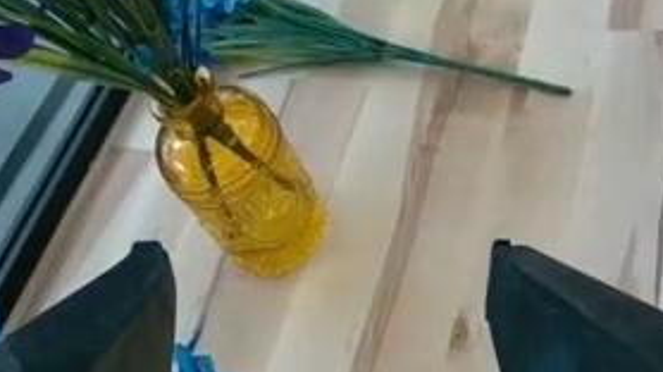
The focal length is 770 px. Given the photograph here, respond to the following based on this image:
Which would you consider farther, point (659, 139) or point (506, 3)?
point (506, 3)

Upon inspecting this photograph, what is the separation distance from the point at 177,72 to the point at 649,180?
0.786 feet

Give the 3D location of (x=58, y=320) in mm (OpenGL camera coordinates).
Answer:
(-28, -14, -78)

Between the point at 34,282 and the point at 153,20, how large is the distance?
27.2 cm

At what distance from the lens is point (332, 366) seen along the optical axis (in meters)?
0.396

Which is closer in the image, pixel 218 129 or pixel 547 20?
pixel 218 129

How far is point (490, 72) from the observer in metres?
0.461

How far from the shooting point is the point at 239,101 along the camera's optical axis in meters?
0.382

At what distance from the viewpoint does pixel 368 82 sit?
1.613 feet

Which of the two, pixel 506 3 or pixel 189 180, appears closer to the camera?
pixel 189 180

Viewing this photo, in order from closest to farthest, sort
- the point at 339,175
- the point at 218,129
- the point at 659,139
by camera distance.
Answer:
the point at 218,129, the point at 659,139, the point at 339,175

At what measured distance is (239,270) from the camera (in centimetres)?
44.4

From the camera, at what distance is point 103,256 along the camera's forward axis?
0.482m

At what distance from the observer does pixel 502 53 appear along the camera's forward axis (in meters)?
0.472

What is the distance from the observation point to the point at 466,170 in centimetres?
43.5

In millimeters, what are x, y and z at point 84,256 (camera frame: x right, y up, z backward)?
(-159, -45, -487)

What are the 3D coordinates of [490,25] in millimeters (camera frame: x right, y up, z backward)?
(97, 101, -486)

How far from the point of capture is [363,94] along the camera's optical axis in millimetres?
488

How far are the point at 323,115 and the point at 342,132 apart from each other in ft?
0.066

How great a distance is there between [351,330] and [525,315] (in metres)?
0.313

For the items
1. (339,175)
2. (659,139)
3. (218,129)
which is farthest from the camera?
(339,175)

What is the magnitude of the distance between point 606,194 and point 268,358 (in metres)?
0.192

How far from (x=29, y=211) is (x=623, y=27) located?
1.265ft
